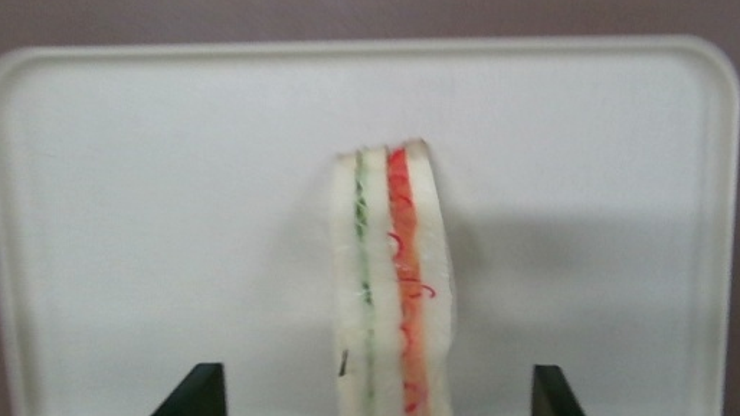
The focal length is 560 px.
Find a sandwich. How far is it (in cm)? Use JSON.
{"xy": [387, 307], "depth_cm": 22.4}
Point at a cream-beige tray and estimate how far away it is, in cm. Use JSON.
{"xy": [147, 219], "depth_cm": 28.5}
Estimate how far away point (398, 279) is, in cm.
23.1
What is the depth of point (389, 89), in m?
0.281
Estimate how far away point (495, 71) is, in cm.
28.3
